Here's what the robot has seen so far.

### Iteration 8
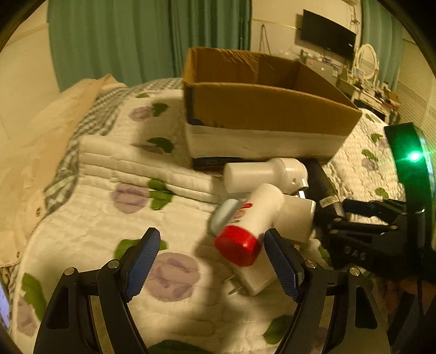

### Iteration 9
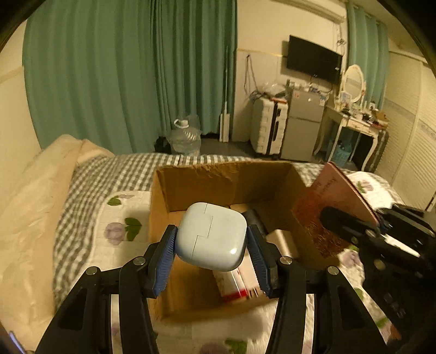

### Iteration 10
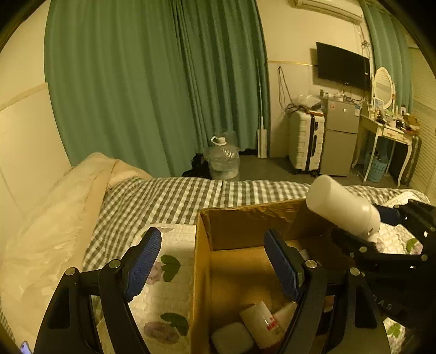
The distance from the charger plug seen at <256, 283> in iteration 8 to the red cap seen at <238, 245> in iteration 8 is 4.3 centimeters.
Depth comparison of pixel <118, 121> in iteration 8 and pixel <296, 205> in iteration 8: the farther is pixel <118, 121> in iteration 8.
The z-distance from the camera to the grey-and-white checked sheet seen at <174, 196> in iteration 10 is 37.3 centimeters.
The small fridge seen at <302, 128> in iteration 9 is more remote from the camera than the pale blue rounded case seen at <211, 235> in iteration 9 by 135.4 centimeters.
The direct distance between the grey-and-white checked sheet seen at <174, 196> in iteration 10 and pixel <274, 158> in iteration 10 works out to 181.9 centimeters.
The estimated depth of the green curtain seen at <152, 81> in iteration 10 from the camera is 109.3 centimeters.
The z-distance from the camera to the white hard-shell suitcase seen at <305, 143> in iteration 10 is 134.6 centimeters.
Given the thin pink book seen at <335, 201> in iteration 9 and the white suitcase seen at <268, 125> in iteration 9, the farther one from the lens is the white suitcase.
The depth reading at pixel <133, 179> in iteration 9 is 35.0 centimeters.
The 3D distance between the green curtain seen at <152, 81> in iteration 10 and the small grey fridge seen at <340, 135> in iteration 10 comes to 173.4 centimeters.
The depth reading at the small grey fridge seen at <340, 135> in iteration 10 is 119.4 centimeters.
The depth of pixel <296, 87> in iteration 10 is 139.6 centimeters.
